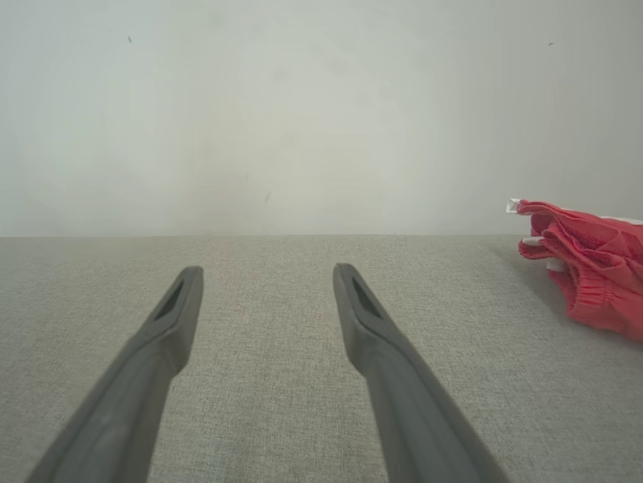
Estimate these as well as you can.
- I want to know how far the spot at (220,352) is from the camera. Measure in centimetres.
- About 20.8 centimetres.
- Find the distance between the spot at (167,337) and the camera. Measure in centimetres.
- About 7.5 centimetres.
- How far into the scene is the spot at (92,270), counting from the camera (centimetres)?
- About 29.9 centimetres.
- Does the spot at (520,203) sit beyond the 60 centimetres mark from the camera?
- Nope.
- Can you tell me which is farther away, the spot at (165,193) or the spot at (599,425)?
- The spot at (165,193).
